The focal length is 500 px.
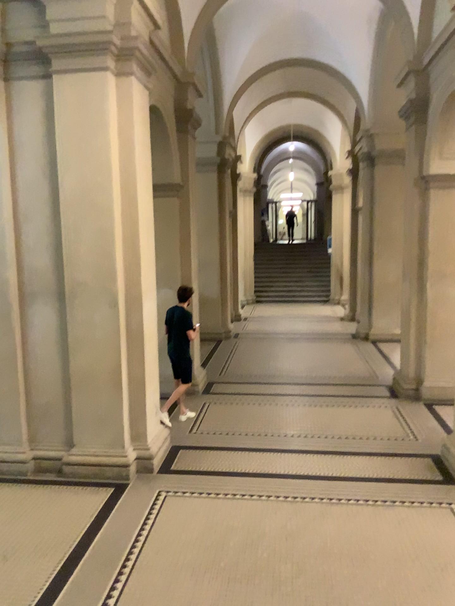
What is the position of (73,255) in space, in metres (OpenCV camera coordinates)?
(-1.49, -0.44, 4.84)

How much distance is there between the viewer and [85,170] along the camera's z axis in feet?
15.9

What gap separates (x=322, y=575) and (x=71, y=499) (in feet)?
7.84

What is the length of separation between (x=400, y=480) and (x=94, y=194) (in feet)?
13.4

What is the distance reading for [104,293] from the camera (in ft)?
16.1

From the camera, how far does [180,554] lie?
12.5ft

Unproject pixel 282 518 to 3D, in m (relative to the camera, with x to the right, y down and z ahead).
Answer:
(0.46, 1.86, 4.29)

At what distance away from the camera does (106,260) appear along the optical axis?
4.89 m

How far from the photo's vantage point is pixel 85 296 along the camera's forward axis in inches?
192

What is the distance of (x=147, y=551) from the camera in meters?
3.84

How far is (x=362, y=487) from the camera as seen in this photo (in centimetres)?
481

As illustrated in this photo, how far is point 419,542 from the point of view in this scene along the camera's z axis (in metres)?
3.93

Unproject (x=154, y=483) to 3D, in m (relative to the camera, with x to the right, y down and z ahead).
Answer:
(-0.73, 1.77, 4.90)

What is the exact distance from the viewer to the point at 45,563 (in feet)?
12.2
